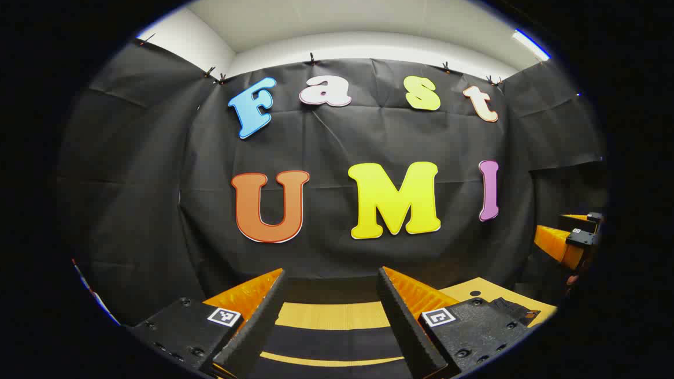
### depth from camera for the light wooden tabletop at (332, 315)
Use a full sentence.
From the viewpoint of this photo, the light wooden tabletop at (332, 315) is 52.7 cm away.

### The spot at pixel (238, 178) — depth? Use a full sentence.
The z-distance from the camera to the spot at pixel (238, 178) is 65.4 cm.

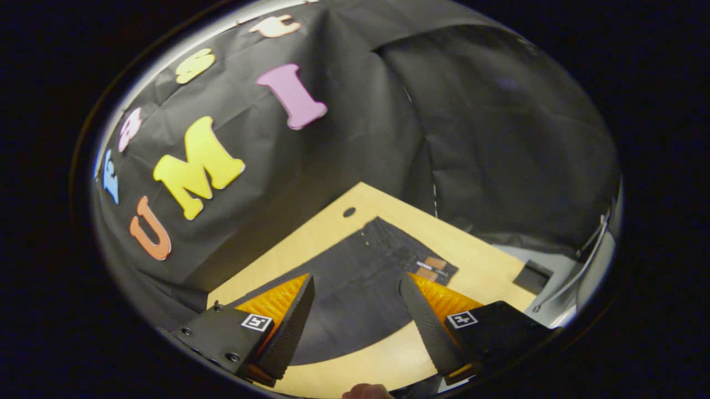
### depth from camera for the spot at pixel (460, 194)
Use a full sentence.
From the viewpoint of this photo, the spot at pixel (460, 194) is 86.4 cm away.

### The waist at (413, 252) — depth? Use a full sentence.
The z-distance from the camera to the waist at (413, 252) is 38.4 cm.

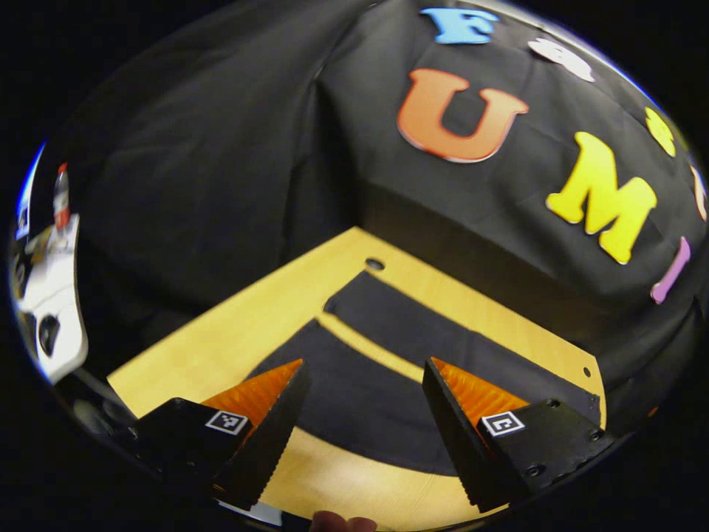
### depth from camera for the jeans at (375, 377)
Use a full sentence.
From the viewpoint of this photo, the jeans at (375, 377) is 30.0 cm away.

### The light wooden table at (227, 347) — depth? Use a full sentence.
The z-distance from the camera to the light wooden table at (227, 347) is 27.4 cm.

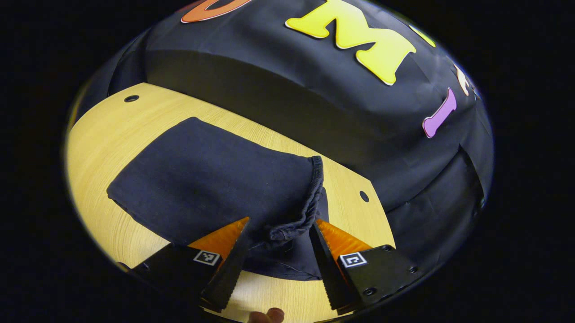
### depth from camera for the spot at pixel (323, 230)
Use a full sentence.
From the viewpoint of this photo, the spot at pixel (323, 230) is 11.3 cm away.

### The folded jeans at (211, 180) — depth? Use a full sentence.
The z-distance from the camera to the folded jeans at (211, 180) is 16.3 cm.

